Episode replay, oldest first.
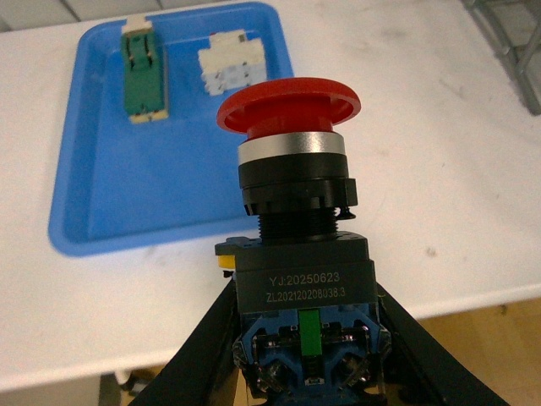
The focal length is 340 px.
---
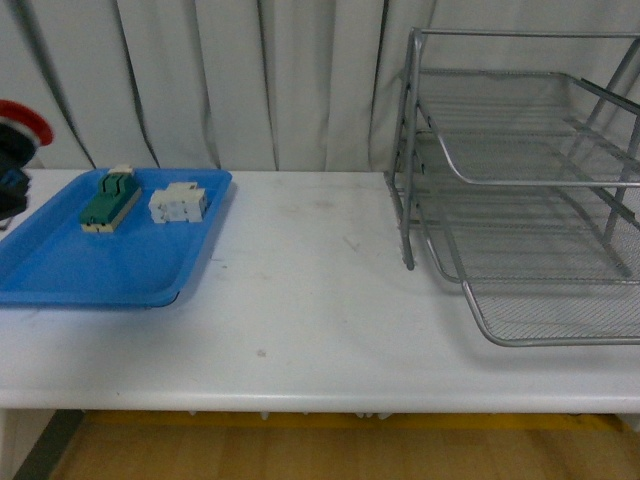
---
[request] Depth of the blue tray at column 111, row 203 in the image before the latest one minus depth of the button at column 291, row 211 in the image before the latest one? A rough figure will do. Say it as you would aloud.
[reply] twenty-seven centimetres
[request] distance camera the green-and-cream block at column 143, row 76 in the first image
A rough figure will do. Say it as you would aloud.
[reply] thirty-eight centimetres
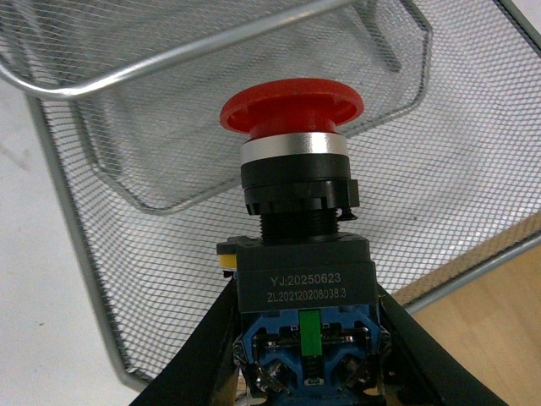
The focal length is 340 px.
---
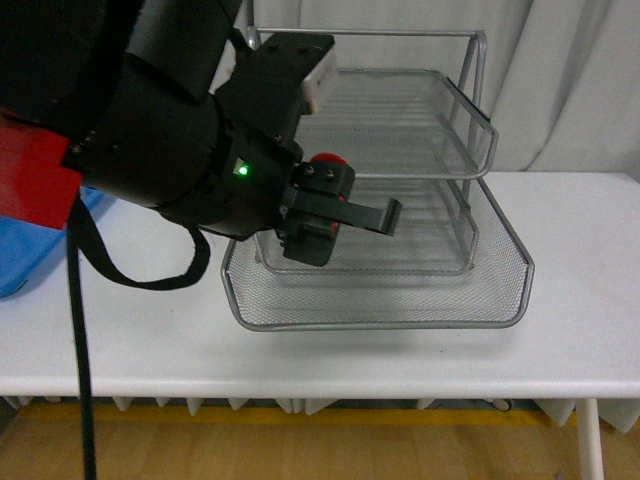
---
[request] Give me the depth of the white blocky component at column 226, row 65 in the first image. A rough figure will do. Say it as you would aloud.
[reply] thirty-seven centimetres
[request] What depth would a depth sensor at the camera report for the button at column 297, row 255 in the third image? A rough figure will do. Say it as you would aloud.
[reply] eight centimetres
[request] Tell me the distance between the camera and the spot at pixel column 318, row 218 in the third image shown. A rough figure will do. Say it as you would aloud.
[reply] eight centimetres
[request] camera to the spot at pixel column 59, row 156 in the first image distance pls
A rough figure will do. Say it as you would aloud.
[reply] thirty-four centimetres
